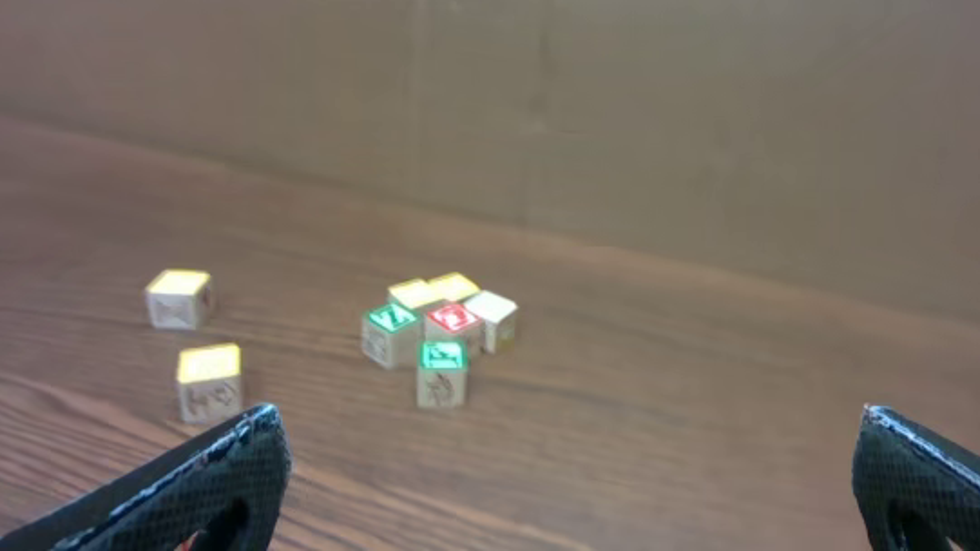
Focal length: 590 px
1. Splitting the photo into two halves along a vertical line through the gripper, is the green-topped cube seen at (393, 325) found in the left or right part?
Left.
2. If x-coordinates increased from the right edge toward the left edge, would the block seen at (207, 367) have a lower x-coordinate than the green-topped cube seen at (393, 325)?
No.
